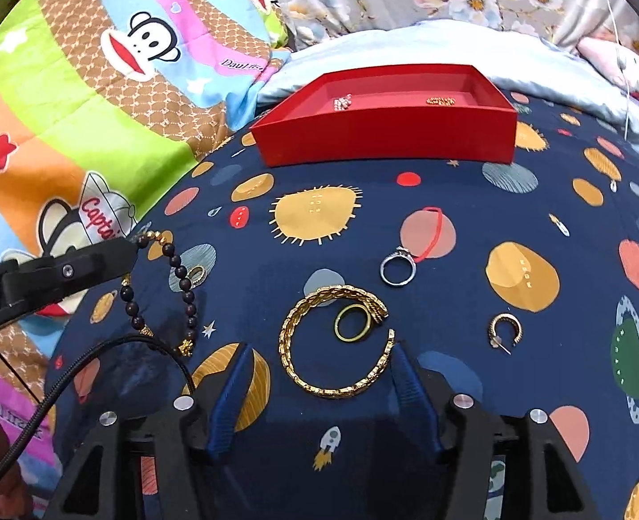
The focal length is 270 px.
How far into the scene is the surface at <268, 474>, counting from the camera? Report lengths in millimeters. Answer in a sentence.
The z-distance from the camera to the surface at <268, 474> is 94 mm.
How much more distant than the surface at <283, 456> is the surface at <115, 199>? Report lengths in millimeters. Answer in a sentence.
The depth offset of the surface at <115, 199> relative to the surface at <283, 456> is 188 mm.
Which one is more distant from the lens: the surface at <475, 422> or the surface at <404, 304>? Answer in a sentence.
Out of the surface at <475, 422> and the surface at <404, 304>, the one further from the camera is the surface at <404, 304>.
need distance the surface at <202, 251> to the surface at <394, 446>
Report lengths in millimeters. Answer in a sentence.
The distance separating the surface at <202, 251> and the surface at <394, 446> is roughly 195 mm.
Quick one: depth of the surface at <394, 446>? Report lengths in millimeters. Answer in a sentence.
From the lens, the surface at <394, 446> is about 92 mm away.
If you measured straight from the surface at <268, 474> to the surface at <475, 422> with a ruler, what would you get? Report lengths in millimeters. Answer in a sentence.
The actual distance between the surface at <268, 474> and the surface at <475, 422> is close to 92 mm.
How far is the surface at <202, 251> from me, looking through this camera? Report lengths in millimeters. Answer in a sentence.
The surface at <202, 251> is at a depth of 213 mm.
